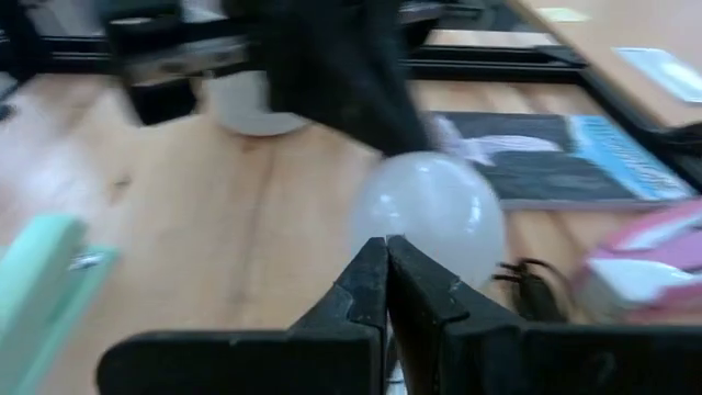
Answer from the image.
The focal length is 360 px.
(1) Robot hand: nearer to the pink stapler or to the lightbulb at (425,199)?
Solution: The lightbulb.
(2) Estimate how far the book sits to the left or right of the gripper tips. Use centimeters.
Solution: Right: 19.6 centimetres.
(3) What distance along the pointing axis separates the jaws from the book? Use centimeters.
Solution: 24.6 centimetres.
